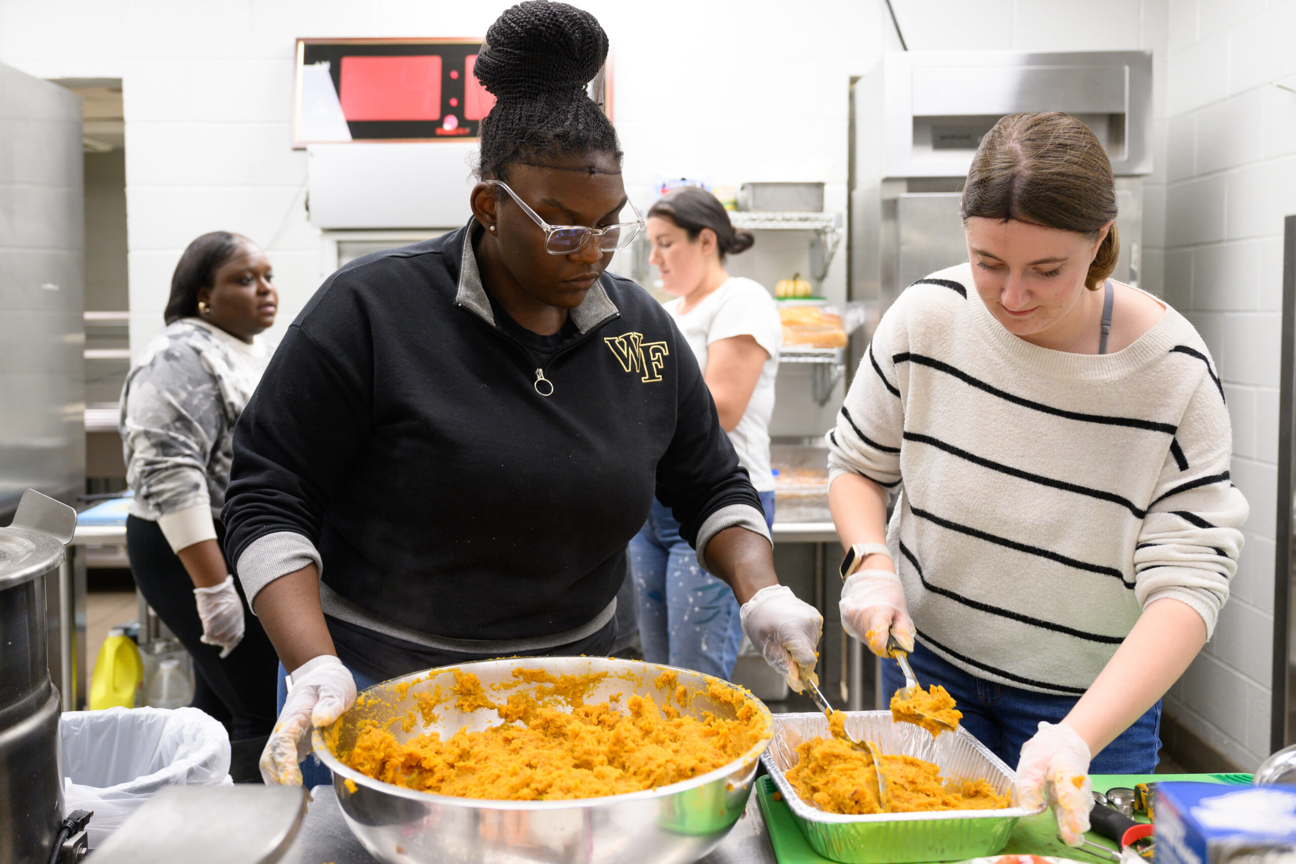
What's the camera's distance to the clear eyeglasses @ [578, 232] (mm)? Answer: Looks like 1517 mm.
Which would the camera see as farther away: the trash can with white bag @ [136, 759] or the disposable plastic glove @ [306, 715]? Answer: The trash can with white bag lies farther out.
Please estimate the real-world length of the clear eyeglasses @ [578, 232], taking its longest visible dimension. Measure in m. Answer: Probably 0.189 m.
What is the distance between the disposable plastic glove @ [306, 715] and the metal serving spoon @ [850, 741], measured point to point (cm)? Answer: Around 59.3 cm, point to point.
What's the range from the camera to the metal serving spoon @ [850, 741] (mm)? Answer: I'd estimate 1449 mm.
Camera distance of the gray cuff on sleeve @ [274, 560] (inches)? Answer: The gray cuff on sleeve @ [274, 560] sits about 56.9 in away.
